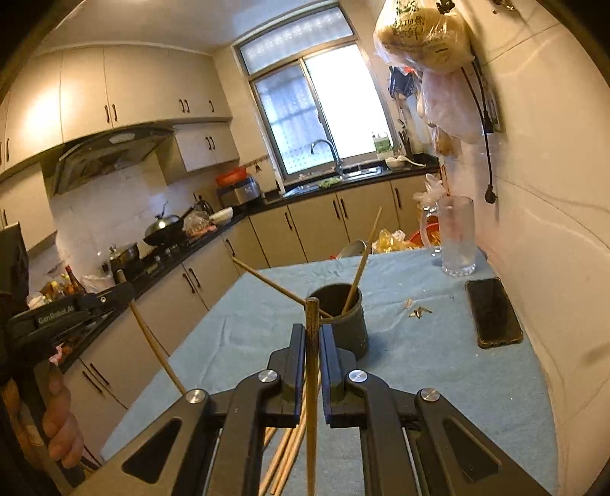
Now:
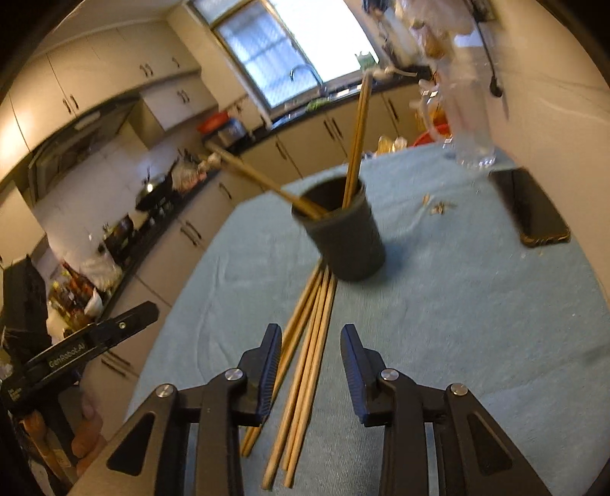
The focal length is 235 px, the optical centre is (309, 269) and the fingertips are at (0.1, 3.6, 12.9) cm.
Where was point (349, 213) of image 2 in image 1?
[346, 318]
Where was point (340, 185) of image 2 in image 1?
[344, 292]
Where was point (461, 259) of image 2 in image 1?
[426, 354]
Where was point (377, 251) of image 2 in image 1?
[362, 344]
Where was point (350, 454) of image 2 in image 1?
[325, 486]
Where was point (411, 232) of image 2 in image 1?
[392, 330]
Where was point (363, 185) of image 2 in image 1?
[361, 293]
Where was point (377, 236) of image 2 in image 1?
[364, 331]
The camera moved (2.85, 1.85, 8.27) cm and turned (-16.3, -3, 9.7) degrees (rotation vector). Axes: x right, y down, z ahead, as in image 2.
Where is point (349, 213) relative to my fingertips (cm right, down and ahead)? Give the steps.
In image 1: (346, 318)
Lens distortion: too large to triangulate
Estimated depth ≈ 20.6 cm
Right of the camera = (x − centre x) × depth ÷ focal length = (349 − 309) × 20.6 ÷ 235 = 3.5 cm
Down from the camera = (y − centre y) × depth ÷ focal length = (213 − 269) × 20.6 ÷ 235 = -4.9 cm
Offset = (right, down, depth) − fingertips = (3.5, -4.9, 20.6) − (0.1, 3.6, 12.9) = (3.4, -8.5, 7.7) cm
Would the fingertips close on that exact spot? no
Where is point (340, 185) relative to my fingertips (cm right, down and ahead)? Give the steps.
In image 1: (344, 292)
Lens distortion: too large to triangulate
Estimated depth ≈ 25.0 cm
Right of the camera ≈ 3.4 cm
Down from the camera ≈ -9.4 cm
Offset = (right, down, depth) − fingertips = (3.4, -9.4, 25.0) − (0.1, 3.6, 12.9) = (3.3, -13.0, 12.1) cm
Would the fingertips close on that exact spot? no
